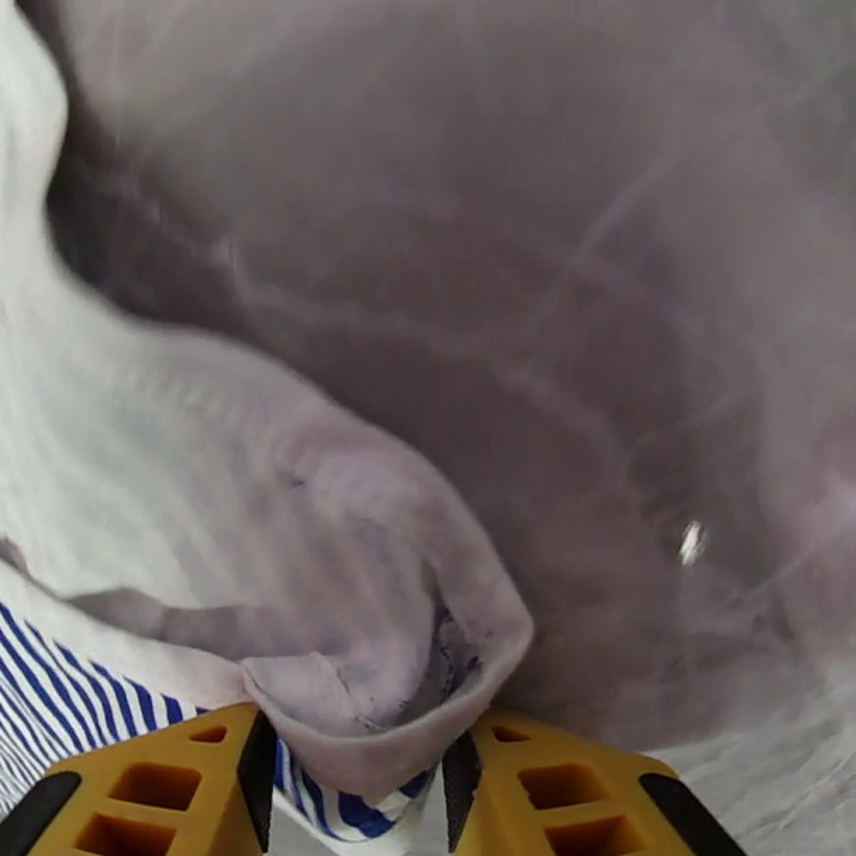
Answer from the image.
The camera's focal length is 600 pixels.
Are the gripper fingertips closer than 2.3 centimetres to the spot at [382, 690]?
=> Yep.
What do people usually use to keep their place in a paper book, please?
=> A bookmark
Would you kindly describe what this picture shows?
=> A close-up view shows a yellow and black two-fingered gripper pinching folded pale cloth with a blue-and-white striped part, above a dull greyish-purple surface with a small bright glint.
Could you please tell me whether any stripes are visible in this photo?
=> Yes, there are stripes.
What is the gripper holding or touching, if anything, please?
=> The gripper is holding a bunched-up piece of white fabric with blue stripes on part of it.
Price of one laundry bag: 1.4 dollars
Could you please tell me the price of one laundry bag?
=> 1.4 dollars
